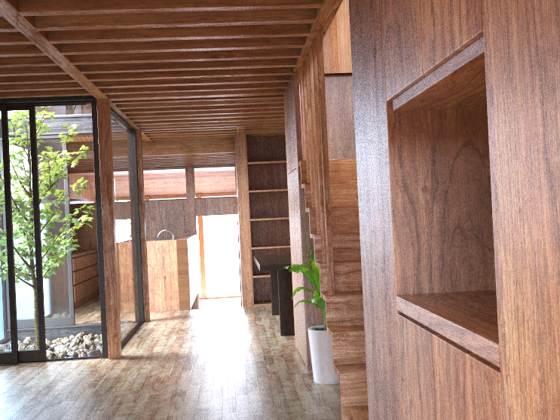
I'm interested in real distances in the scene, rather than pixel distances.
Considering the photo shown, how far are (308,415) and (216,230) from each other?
972 centimetres

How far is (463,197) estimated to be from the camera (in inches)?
87.8

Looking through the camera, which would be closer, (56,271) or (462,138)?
(462,138)

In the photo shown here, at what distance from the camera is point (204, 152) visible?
9290mm

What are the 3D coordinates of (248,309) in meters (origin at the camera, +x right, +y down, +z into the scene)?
(-0.41, 1.28, 8.61)

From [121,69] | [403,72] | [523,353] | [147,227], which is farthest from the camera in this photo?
[147,227]

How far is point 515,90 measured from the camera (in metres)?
1.23

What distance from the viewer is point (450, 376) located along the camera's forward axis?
1680 millimetres

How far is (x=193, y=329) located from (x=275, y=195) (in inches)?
105

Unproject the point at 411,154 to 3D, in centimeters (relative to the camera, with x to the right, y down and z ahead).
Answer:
(44, -18, 222)

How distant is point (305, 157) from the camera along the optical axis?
5024 mm

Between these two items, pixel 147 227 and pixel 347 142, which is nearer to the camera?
pixel 347 142

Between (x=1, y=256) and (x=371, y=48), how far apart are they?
452 cm

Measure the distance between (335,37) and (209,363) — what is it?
4427mm

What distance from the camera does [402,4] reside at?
196 cm

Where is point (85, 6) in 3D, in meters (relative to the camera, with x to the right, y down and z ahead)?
(-1.00, -1.05, 3.43)

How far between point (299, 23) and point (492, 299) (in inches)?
101

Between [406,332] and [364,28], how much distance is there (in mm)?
1142

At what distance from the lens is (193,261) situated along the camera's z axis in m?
9.97

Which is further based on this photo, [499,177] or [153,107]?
[153,107]

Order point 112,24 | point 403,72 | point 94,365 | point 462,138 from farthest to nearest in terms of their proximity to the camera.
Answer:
point 94,365 → point 112,24 → point 462,138 → point 403,72

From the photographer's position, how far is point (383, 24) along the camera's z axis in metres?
2.21

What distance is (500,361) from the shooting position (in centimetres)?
136
